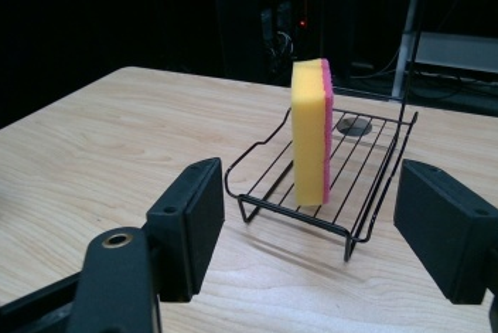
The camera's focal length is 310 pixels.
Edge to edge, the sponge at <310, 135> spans 0.029 metres.
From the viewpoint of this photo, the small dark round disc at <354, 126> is 0.434 metres away.
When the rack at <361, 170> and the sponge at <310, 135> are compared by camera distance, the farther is the rack.
